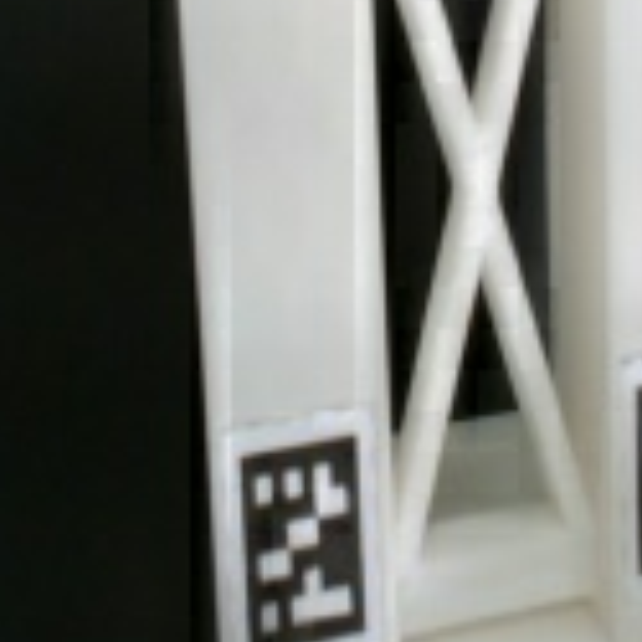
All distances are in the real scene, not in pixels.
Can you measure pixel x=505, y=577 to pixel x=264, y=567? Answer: Just about 45 millimeters.
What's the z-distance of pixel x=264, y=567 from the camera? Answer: Estimated at 141 millimeters.
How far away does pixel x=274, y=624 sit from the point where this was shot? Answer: I'd say 141 millimeters.
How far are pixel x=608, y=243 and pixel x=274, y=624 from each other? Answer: approx 70 millimeters
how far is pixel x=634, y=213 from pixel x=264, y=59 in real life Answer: I get 67 millimeters.
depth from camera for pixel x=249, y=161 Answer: Depth: 138 millimeters.
